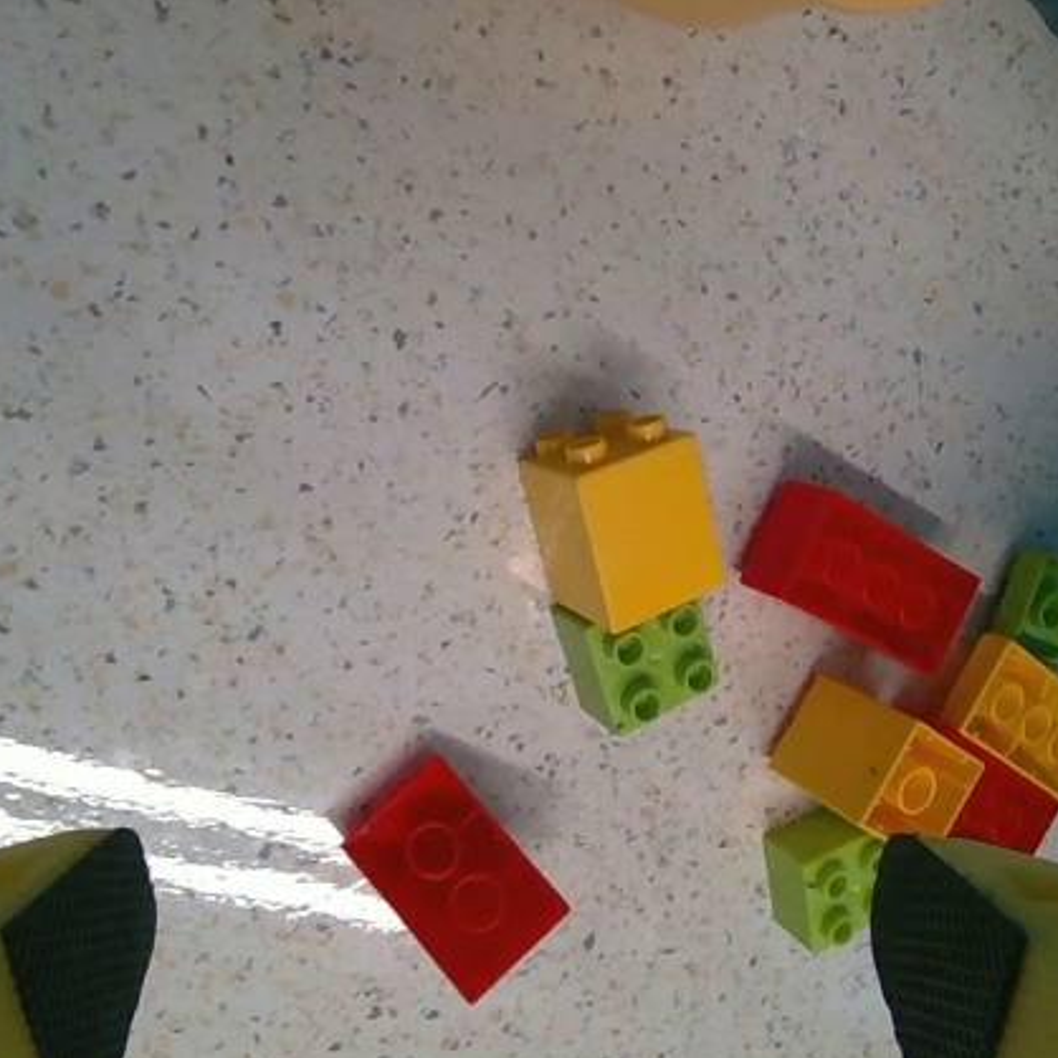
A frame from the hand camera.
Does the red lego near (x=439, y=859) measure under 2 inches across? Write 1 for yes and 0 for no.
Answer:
1
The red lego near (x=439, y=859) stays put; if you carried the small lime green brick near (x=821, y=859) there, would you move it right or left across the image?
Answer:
Left.
